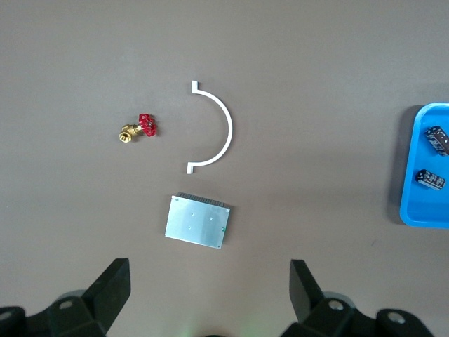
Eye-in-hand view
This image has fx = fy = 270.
Question: In the wrist view, how should the gripper be shifted to sit in line with the white C-shaped plastic clip @ (191, 164)?
Answer: left 0.068 m; up 0.039 m

Question: Along the line the hand is pointing, how far ahead of the fingertips does the white C-shaped plastic clip @ (191, 164) lie?
Answer: 0.437 m

